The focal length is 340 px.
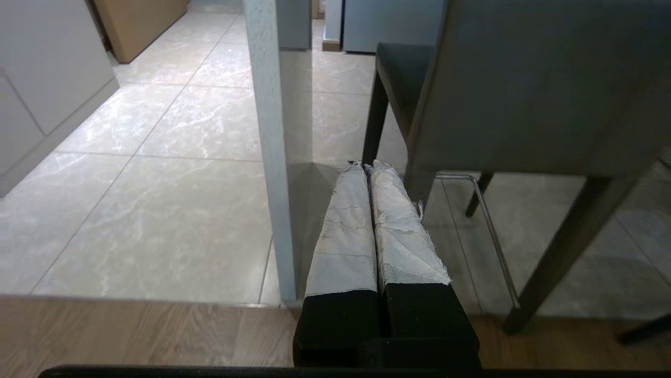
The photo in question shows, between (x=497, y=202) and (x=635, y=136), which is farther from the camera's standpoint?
(x=497, y=202)

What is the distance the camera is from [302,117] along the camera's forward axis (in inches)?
33.25

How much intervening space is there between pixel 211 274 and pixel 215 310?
0.369 feet

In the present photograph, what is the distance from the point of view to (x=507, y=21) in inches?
14.58

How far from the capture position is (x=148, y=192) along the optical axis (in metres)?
1.207

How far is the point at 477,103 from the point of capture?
1.438ft

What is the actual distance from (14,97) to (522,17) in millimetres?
1564

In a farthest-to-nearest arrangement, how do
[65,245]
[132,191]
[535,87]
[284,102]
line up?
[132,191] → [65,245] → [284,102] → [535,87]

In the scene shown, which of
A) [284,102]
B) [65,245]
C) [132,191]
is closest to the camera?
[284,102]

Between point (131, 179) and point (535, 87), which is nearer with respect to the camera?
point (535, 87)

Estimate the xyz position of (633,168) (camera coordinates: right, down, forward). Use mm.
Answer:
(459, -37, 520)

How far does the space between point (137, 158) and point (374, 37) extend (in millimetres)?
1538

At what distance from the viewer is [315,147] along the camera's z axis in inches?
57.52

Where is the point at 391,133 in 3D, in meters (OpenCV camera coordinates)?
(0.253, -0.276, 1.567)

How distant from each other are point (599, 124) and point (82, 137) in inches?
68.07

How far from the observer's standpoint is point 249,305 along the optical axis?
0.920m

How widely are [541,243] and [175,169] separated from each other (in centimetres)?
134.1

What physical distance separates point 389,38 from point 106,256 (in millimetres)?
1903

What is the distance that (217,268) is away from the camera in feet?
3.284

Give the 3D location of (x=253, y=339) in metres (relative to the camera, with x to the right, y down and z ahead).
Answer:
(-0.209, 0.370, 0.858)

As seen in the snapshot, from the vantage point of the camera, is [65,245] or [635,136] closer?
[635,136]

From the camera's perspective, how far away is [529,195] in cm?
130.6

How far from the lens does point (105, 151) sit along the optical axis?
4.461 feet
